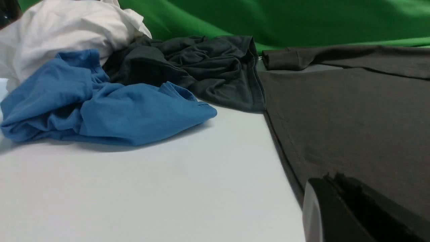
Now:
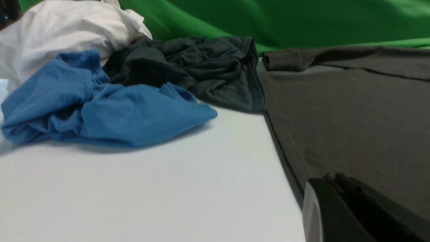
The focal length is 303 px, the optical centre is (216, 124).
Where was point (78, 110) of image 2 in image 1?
[78, 109]
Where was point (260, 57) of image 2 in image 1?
[259, 57]
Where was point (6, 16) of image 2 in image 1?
[5, 16]
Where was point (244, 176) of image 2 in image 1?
[244, 174]
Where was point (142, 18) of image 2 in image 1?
[142, 17]
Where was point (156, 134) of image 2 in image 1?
[155, 133]
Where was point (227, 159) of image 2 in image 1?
[227, 158]
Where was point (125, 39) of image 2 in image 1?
[124, 39]
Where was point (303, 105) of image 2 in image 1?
[303, 103]
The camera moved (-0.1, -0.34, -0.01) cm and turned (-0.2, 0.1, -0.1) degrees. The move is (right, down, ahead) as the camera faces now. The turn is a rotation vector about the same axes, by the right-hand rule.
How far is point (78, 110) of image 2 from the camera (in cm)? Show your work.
Same point in image 1: (78, 109)
Lens distortion: small
Corrected for the turn = (78, 109) rotated by (0.2, -0.1, 0.1) degrees = (77, 108)
Parallax in y = 108 - 110 = -2 px, too small to triangulate
Depth ≈ 40.3 cm
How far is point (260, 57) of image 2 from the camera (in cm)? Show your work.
Same point in image 1: (259, 57)
Lens distortion: small
Corrected for the turn = (259, 57) rotated by (0.2, -0.1, 0.1) degrees = (259, 56)
Parallax in x = 259 - 260 = -1 px, too small to triangulate
Depth ≈ 64.9 cm
